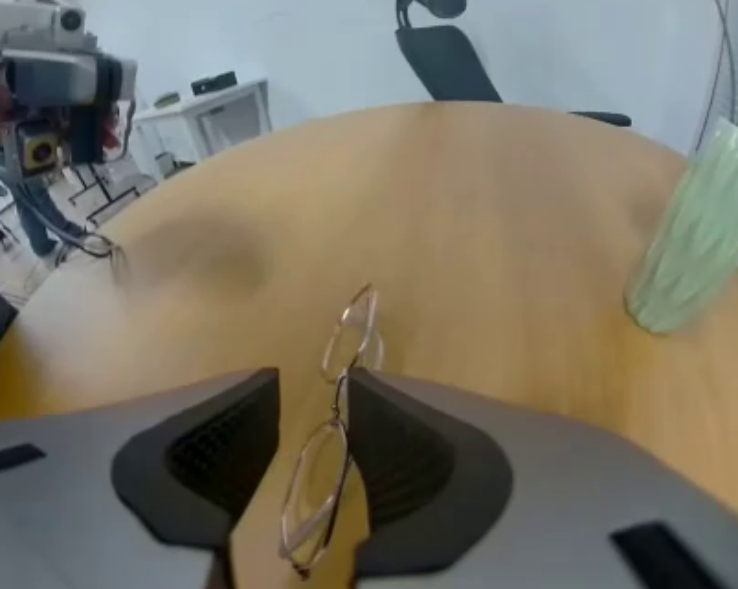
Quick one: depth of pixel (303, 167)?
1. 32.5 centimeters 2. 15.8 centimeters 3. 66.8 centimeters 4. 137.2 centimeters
1
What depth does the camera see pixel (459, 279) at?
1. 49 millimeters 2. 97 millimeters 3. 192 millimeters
3
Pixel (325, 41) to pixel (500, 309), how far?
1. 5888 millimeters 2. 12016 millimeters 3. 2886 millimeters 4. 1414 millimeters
4
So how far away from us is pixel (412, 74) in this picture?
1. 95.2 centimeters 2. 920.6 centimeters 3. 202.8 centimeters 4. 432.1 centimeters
1
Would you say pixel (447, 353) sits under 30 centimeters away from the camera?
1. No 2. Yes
2
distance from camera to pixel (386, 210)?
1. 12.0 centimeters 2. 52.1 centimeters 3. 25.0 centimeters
3
